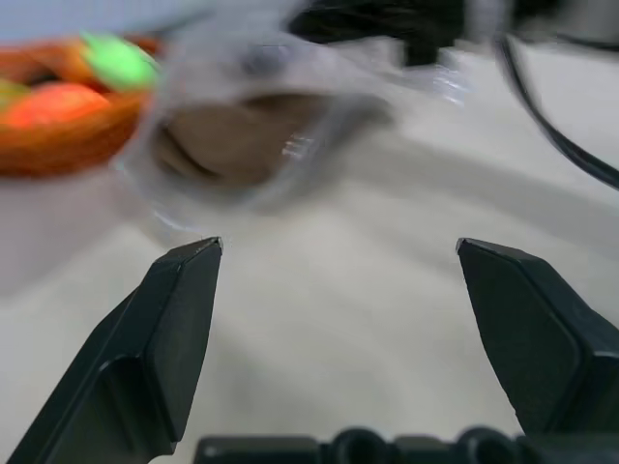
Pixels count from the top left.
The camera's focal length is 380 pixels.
What is the depth value of the surface at column 174, row 299?
Answer: approximately 2.7 inches
What is the depth value of the surface at column 574, row 327?
Answer: approximately 2.4 inches
What is the depth value of the surface at column 538, row 387?
Answer: approximately 2.7 inches
What is the depth value of the surface at column 153, row 61?
Answer: approximately 16.6 inches
What is the depth value of the surface at column 125, row 83?
Answer: approximately 15.8 inches
What is the depth value of the surface at column 69, row 104?
Answer: approximately 14.8 inches
